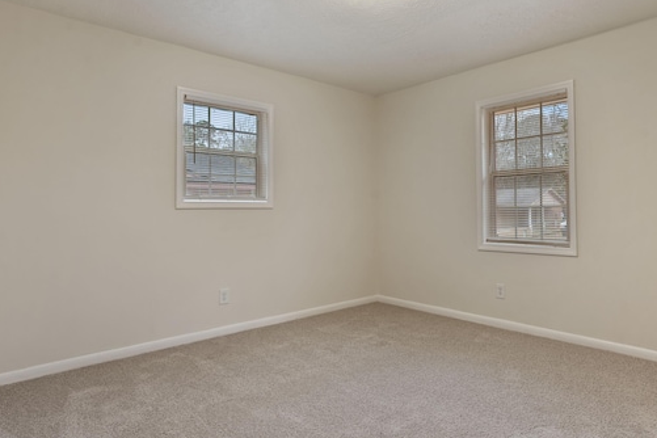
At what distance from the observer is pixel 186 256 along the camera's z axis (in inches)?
151

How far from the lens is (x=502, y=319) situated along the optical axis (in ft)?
13.0

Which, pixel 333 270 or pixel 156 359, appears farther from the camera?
pixel 333 270

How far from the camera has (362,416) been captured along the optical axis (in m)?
2.39

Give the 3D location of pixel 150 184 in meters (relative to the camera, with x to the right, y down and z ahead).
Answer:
(-1.41, -0.28, 3.62)

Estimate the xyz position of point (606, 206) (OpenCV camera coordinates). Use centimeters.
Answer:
(218, -10, 325)

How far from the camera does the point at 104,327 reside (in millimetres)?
3419

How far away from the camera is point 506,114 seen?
3.99 meters

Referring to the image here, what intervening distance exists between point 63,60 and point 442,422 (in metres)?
3.43

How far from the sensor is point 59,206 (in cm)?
322

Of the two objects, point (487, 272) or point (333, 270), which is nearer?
point (487, 272)

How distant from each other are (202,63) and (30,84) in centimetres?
128

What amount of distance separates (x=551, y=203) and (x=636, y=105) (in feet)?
3.31

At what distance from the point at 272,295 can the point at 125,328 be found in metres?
1.32

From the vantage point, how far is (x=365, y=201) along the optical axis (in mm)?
5183

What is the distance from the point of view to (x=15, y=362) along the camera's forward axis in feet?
10.1

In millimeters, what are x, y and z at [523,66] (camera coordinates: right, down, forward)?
(1757, -1372, 3749)

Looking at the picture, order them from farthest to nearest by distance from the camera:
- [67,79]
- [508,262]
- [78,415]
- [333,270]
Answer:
1. [333,270]
2. [508,262]
3. [67,79]
4. [78,415]

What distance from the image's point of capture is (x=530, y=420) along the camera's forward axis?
88.7 inches

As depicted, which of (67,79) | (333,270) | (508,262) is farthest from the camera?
(333,270)

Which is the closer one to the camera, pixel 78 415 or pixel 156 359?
pixel 78 415

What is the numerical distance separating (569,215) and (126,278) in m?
3.58

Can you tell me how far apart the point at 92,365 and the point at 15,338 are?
0.51 m
